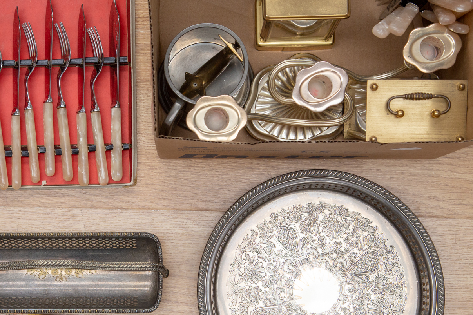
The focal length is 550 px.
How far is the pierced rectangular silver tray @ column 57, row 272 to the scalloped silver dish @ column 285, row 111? 33.4cm
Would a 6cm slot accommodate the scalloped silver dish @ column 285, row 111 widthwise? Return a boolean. false
